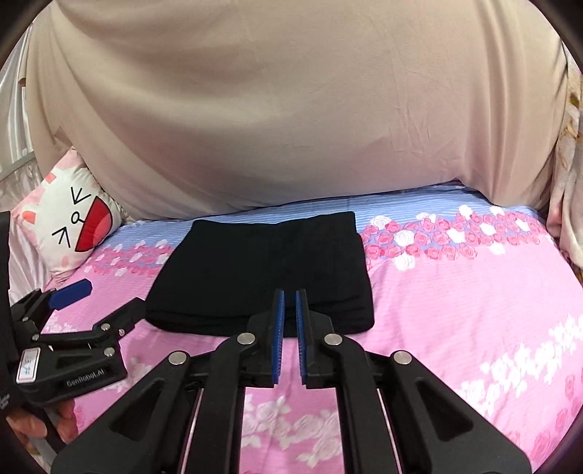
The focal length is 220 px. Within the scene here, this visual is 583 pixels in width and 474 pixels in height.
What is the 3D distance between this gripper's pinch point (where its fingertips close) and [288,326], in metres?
0.14

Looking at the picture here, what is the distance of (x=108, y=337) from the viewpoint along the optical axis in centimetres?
11.3

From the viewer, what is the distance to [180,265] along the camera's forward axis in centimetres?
30.5

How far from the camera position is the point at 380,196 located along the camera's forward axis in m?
0.44

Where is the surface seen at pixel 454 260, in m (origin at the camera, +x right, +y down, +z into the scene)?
(0.255, 0.030, 0.278)

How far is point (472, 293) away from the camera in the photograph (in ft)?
0.73

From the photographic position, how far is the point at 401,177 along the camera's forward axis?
368mm

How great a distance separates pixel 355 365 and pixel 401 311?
0.22 meters

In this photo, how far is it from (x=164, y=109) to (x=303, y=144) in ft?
0.84

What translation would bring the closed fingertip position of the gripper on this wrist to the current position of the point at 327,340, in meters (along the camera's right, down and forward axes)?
(0.013, 0.002, -0.050)

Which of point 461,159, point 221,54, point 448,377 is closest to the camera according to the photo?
point 448,377

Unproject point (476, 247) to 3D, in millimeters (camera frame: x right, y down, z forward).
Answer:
(315, 10, 280)

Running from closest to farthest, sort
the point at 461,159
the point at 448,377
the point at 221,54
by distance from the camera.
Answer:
the point at 448,377 < the point at 221,54 < the point at 461,159

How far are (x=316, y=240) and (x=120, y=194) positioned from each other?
1.914ft

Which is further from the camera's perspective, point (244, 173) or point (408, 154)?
point (244, 173)

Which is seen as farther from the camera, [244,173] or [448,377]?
[244,173]

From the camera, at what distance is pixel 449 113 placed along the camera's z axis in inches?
9.94

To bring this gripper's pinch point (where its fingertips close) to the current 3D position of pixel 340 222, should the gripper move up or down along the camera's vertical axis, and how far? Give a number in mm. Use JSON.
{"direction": "up", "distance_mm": 65}

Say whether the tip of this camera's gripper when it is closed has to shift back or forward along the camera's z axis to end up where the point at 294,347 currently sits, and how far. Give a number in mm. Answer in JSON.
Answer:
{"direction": "forward", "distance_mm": 113}

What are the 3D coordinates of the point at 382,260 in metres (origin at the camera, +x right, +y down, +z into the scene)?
(0.142, 0.030, 0.321)

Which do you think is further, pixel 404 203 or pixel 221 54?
pixel 404 203

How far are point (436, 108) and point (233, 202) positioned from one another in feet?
1.44

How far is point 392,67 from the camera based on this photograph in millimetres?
223

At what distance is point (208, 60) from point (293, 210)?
33.8cm

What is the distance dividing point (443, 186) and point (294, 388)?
46.8 cm

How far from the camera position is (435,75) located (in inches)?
8.43

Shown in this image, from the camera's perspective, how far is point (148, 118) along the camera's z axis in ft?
1.03
